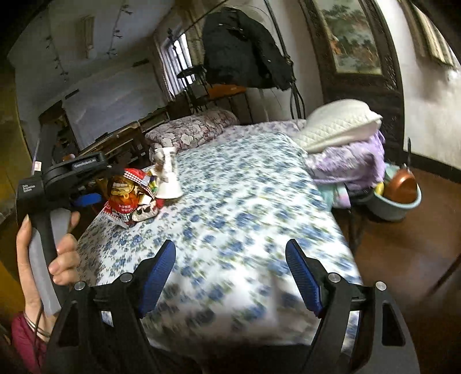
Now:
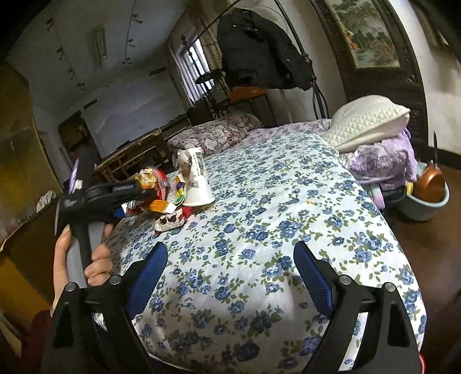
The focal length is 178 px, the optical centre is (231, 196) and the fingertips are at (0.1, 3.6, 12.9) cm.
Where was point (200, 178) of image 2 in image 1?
[171, 175]
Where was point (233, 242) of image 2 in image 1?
[197, 230]
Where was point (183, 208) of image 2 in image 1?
[156, 200]
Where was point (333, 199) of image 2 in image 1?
[285, 195]
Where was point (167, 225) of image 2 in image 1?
[143, 215]
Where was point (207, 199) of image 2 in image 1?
[177, 193]
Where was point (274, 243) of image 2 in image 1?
[231, 231]
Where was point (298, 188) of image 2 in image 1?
[256, 185]
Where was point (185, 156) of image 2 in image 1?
[161, 154]
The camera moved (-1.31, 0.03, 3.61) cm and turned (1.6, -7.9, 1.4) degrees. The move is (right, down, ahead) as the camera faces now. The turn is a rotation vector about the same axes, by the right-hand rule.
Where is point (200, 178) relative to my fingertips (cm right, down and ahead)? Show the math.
Match in image 1: (171, 175)
Lens distortion: small
With the camera's turn undone = (171, 175) rotated by (-1.6, 7.9, -1.4) degrees = (197, 182)
Shift in y = 182 − 178 = 4 px, too small to triangulate
Depth ≈ 24.7 cm
Right of the camera = (x − centre x) × depth / focal length = (200 − 231) × 24.7 / 178 = -4.3 cm
Down from the camera = (y − centre y) × depth / focal length = (178 − 196) × 24.7 / 178 = -2.5 cm
Offset = (right, down, depth) − fingertips = (-4.3, -2.5, 24.7) − (0.1, 3.6, 12.9) = (-4.4, -6.1, 11.8) cm
Between the fingers? no
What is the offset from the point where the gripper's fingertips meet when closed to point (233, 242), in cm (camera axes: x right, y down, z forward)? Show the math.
Match in image 1: (197, 230)
Lens distortion: too large to triangulate
Depth ≈ 18.2 cm
Right of the camera ≈ 0.2 cm
Down from the camera ≈ 4.9 cm
Offset = (right, down, depth) − fingertips = (0.2, 4.9, 18.2) − (0.1, 3.6, 12.9) = (0.1, 1.3, 5.3) cm
Between the fingers? no
